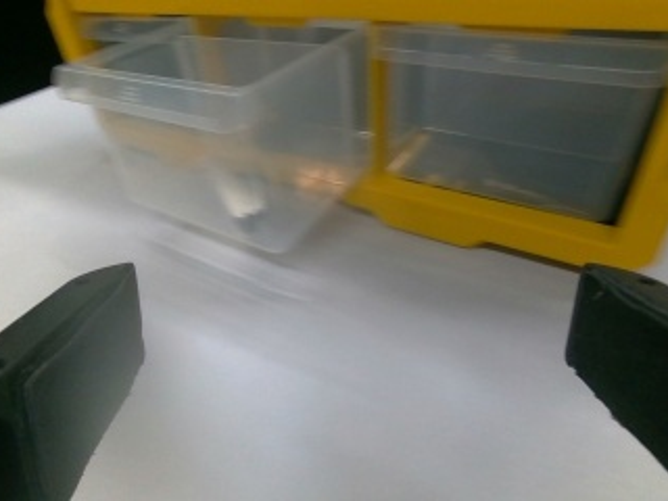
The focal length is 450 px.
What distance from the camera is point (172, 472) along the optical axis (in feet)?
0.512

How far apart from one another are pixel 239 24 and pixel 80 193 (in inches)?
6.71

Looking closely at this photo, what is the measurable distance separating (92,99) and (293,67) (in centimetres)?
9.7

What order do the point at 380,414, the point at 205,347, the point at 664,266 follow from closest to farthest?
the point at 380,414, the point at 205,347, the point at 664,266

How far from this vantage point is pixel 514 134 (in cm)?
21.2

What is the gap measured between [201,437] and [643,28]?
0.697ft

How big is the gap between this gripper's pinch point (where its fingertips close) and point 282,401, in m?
0.085

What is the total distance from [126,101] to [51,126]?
0.317 m

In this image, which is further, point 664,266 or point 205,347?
point 664,266

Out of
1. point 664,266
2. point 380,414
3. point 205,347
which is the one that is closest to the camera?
point 380,414

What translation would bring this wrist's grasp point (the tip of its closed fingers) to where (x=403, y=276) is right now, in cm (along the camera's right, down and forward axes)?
(3.2, 0.5, 11.7)

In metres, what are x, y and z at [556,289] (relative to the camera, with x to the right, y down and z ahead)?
(0.104, 0.018, 0.217)

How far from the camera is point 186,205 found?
0.233 metres

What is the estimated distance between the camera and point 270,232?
0.211m

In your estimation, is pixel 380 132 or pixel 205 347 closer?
pixel 205 347

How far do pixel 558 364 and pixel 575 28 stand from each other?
0.416 ft

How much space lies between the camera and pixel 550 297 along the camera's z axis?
0.696 ft

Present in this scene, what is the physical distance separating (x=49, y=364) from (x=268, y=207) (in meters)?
0.146

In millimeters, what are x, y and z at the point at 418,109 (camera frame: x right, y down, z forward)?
(42, -70, 229)

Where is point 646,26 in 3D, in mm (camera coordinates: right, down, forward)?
(106, -76, 158)

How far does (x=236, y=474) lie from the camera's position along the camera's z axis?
0.155 metres

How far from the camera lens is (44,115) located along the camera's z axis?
45.7cm

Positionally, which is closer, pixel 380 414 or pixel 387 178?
pixel 380 414

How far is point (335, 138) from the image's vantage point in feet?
0.726

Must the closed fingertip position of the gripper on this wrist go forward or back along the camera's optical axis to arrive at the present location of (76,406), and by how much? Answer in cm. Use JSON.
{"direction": "back", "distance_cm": 4.6}

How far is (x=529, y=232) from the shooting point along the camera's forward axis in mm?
219

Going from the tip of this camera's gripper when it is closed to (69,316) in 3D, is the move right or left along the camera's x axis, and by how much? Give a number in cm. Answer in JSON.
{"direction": "left", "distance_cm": 4.4}
